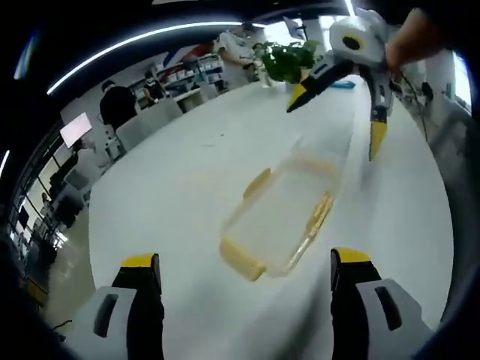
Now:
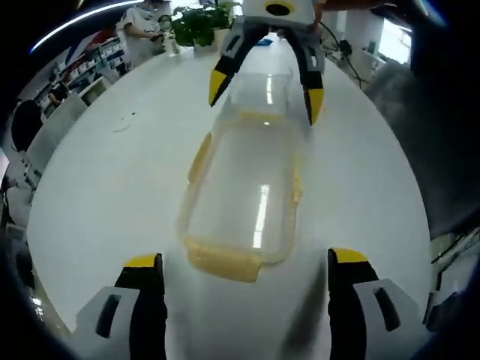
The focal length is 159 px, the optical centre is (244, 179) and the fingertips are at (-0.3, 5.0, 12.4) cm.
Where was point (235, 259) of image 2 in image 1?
[246, 257]
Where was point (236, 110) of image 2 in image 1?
[300, 155]
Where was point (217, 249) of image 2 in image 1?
[238, 247]
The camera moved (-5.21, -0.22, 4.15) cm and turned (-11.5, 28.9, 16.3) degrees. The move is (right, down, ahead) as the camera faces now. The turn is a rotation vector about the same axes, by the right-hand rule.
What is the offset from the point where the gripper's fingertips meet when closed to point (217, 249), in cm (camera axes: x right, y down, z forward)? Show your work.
In image 1: (238, 247)
Lens distortion: too large to triangulate
Estimated depth ≈ 13.0 cm
Right of the camera ≈ -2.5 cm
Down from the camera ≈ 6.2 cm
Offset = (right, down, depth) − fingertips = (-2.5, 6.2, 13.0) − (-0.3, 5.0, 12.4) = (-2.2, 1.2, 0.6) cm
Between the fingers? maybe
